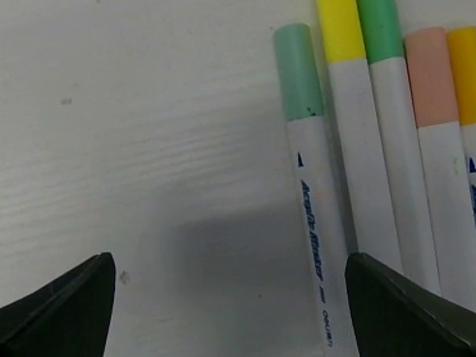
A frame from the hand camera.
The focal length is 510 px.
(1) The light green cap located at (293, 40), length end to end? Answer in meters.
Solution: around 0.031 m
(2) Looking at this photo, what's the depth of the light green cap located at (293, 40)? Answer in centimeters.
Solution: It's 16.6 cm away.
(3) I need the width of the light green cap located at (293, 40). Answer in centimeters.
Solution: Around 1.2 cm across.
